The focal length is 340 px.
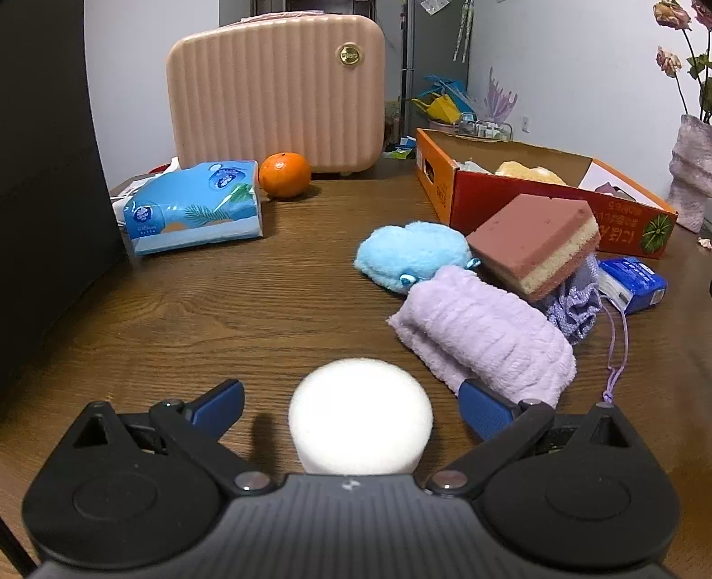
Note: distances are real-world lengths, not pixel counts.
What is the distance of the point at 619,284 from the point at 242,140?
0.469 metres

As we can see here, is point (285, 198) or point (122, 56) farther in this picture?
point (122, 56)

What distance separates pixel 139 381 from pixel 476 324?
0.196 metres

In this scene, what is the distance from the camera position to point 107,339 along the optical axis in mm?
201

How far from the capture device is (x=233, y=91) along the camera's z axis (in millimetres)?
370

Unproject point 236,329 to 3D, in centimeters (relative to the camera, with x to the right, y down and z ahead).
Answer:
(-8.0, 2.6, 21.5)

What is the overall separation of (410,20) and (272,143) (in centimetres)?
274.8

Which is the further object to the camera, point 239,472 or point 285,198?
point 285,198

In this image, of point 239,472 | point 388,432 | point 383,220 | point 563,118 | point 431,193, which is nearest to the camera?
point 239,472

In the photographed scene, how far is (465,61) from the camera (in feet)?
7.664

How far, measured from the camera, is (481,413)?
0.115 meters

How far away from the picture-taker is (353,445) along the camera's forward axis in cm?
10.9

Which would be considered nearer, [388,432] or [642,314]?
[388,432]

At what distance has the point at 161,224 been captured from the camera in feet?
0.888

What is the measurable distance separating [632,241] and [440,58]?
2823 millimetres

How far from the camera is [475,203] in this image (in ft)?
0.953

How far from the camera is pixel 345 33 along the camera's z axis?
333 mm

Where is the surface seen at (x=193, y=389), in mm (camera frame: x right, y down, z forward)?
(-94, 57, 173)

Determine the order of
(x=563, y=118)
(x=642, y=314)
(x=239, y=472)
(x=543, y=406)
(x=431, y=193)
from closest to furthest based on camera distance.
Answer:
(x=239, y=472) < (x=543, y=406) < (x=642, y=314) < (x=431, y=193) < (x=563, y=118)

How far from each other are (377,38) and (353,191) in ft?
0.689

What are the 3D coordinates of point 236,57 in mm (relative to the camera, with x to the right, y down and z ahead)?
(-152, -302, 342)

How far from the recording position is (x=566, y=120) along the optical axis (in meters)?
1.182

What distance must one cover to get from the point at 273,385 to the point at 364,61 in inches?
15.31
